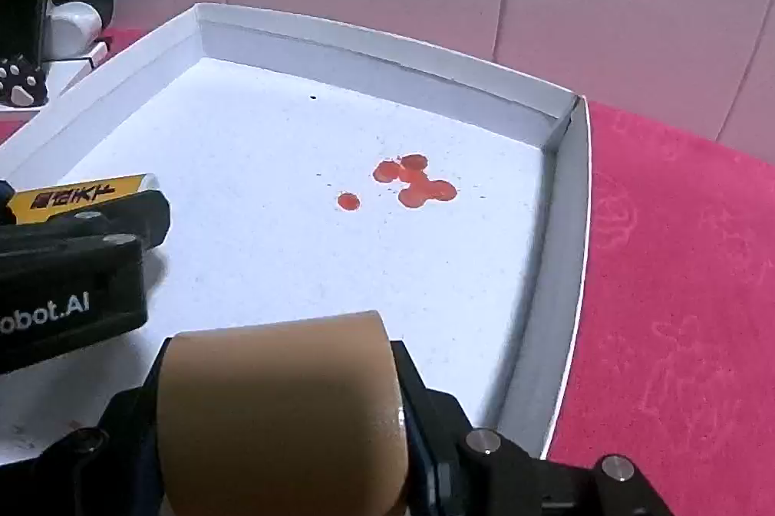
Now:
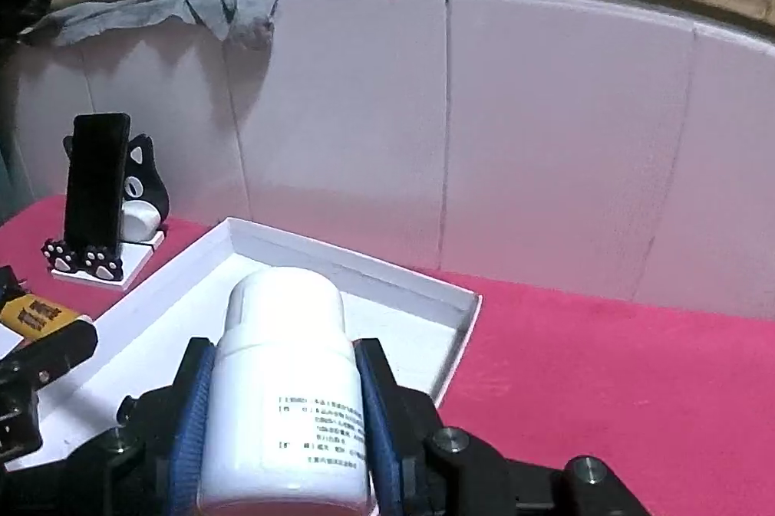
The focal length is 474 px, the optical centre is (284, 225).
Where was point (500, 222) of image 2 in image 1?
[581, 16]
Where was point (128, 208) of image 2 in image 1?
[57, 12]
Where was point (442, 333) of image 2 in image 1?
[527, 154]
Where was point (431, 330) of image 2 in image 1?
[512, 149]
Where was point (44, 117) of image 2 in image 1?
out of view
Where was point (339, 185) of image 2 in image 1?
out of view
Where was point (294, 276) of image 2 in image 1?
moved
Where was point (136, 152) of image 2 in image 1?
out of view
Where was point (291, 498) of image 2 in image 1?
moved
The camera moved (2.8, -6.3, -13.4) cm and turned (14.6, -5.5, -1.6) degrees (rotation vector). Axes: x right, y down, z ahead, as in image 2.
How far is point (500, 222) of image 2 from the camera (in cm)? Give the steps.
Same point in image 1: (581, 16)
Lens distortion: too large to triangulate
Depth by eye ≈ 37.2 cm
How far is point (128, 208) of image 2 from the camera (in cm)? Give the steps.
Same point in image 1: (57, 12)
Lens distortion: too large to triangulate
Depth by eye ≈ 47.6 cm
